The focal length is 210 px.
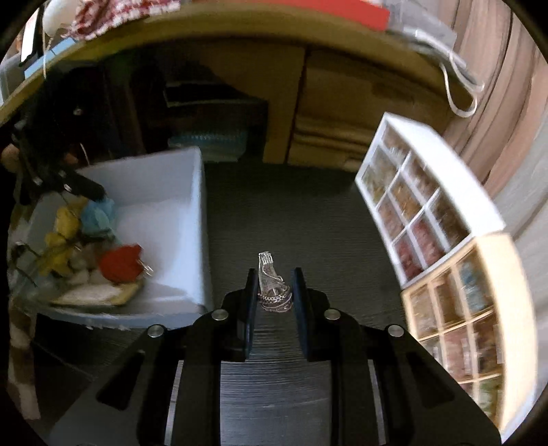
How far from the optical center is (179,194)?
23.1cm

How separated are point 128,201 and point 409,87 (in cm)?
50.2

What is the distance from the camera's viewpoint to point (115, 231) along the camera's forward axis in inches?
7.69

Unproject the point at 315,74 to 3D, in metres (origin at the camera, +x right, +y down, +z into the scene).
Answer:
(0.069, -0.244, 0.286)

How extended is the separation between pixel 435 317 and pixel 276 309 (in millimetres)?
167

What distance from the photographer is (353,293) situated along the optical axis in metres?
0.195

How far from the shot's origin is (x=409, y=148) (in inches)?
7.44

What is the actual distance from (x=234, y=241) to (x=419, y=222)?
0.199 m

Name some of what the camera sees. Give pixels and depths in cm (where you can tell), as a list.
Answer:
- red charm (122, 262): 15.1 cm
- table (308, 213): 25.1 cm
- tabletop (291, 213): 24.8 cm
- ring (273, 288)

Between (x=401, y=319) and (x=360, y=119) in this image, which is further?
(x=360, y=119)

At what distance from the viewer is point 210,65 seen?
261 mm

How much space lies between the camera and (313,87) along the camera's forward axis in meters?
0.307

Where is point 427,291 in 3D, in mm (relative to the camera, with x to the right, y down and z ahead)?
(155, 71, 163)

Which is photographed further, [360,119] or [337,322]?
[360,119]

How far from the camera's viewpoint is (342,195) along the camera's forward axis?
11.02 inches

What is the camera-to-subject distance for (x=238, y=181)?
27.0 centimetres

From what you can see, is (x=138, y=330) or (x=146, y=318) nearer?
(x=146, y=318)

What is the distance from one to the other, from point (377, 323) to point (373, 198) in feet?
0.539
